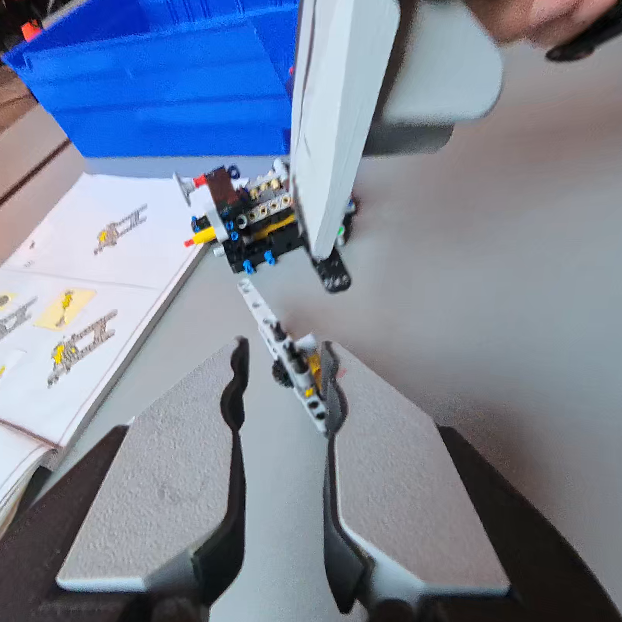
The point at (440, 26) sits 13.7 centimeters from the camera.
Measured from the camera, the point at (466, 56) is 14.1 centimeters away.
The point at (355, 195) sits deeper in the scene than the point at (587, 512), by 17.8 centimeters.
